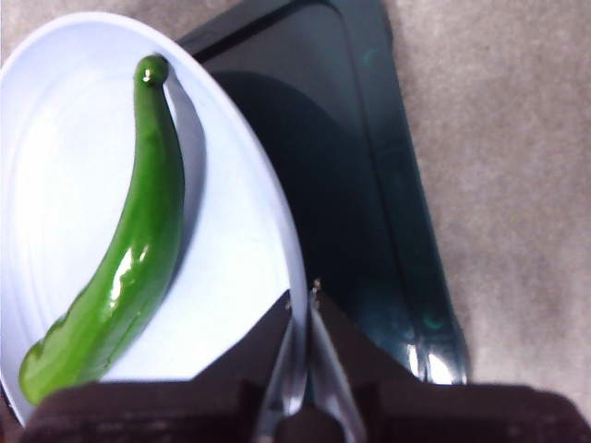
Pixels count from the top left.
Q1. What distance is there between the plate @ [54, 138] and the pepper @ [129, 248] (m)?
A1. 0.085

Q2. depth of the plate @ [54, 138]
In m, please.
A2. 0.192

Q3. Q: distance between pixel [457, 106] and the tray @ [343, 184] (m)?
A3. 0.044

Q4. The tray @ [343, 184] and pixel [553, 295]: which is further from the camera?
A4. tray @ [343, 184]

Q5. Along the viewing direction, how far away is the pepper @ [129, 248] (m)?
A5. 0.146

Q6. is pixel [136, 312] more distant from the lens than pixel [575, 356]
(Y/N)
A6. Y.

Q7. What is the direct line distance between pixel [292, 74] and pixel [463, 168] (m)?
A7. 0.069

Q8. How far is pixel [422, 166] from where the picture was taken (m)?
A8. 0.136

